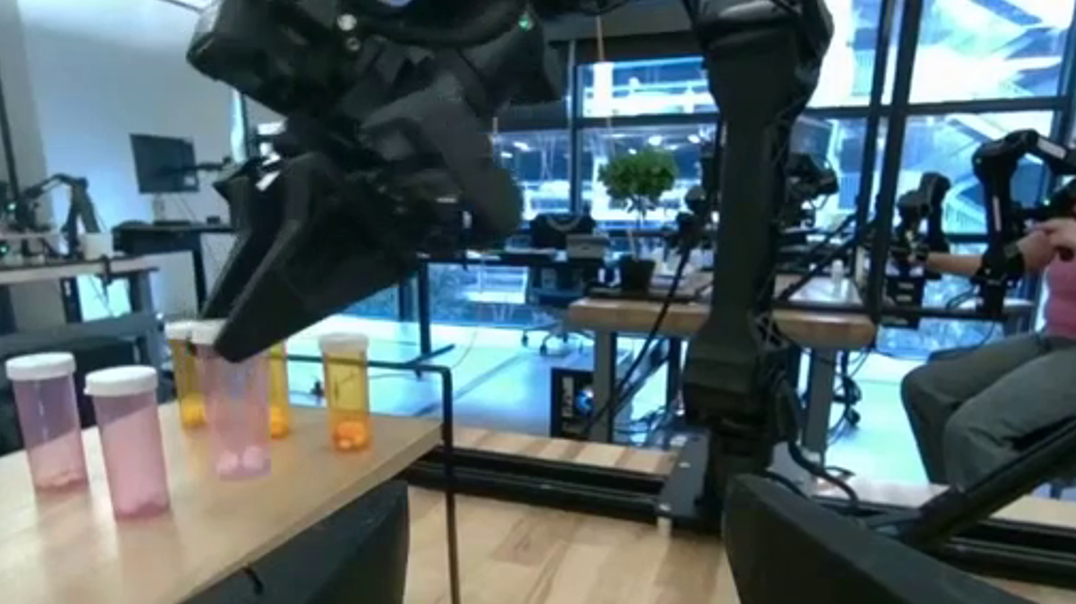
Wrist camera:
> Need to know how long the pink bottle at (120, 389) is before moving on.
around 6.4 centimetres
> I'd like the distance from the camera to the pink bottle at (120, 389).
Depth: 27.8 centimetres.
